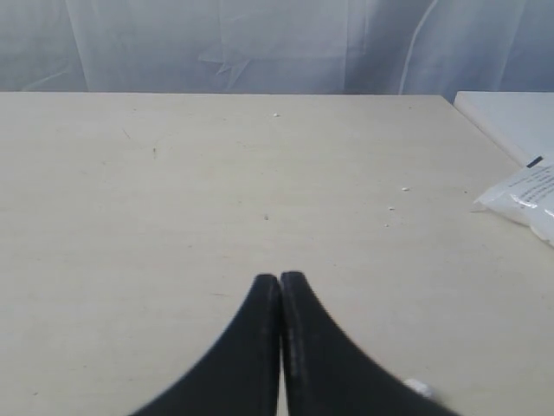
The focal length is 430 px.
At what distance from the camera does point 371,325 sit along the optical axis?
291 mm

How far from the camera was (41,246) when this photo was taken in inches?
13.06

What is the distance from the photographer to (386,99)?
0.608 m

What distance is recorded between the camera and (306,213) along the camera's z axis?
15.01 inches

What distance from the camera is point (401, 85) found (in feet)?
2.191

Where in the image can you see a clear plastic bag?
(523, 195)

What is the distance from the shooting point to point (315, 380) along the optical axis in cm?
6.8

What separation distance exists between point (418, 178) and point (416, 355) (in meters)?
0.211

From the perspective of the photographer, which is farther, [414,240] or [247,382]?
[414,240]

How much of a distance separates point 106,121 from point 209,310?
11.67 inches

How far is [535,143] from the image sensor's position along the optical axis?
49.8 centimetres

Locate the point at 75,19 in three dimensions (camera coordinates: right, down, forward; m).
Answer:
(-0.274, -0.232, 0.589)

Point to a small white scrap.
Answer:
(417,386)

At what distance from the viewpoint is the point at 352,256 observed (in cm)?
34.0

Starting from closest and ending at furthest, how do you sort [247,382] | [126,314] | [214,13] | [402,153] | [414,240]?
[247,382], [126,314], [414,240], [402,153], [214,13]

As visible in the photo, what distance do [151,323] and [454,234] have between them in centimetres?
25.5

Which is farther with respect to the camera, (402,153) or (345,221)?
(402,153)

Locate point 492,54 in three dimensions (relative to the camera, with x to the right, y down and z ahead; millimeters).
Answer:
(326, -203, 649)

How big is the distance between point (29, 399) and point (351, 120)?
0.433 m

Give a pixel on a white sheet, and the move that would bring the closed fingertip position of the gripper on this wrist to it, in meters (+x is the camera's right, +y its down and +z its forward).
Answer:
[506,116], offset (0.294, -0.127, 0.431)
